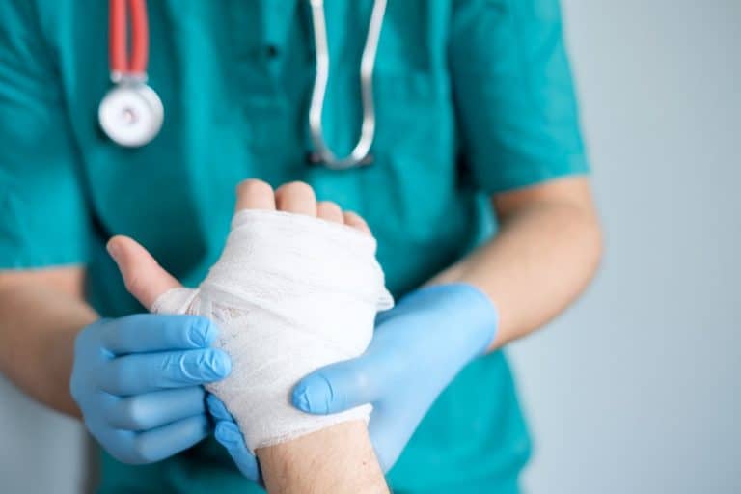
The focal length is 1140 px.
Seen from the camera, the blue latex glove @ 391,369 lies at a depth of 69.4 centimetres.
The stethoscope chest piece @ 131,114 is at a depth of 81.2 centimetres.
Of the two, the spot at 702,284 and the spot at 376,97, the one nearest the camera is the spot at 376,97.
The straight-line distance between the blue latex glove @ 391,369 and the stethoscope chest piece @ 131,114 is 27.6 centimetres.
The spot at 699,346 is at a depth of 104.7 centimetres.
Along the camera's viewing axis, the spot at 740,163 is 100.2 centimetres out.
The distance from the spot at 699,346 to the spot at 702,284 is 6.0 centimetres.
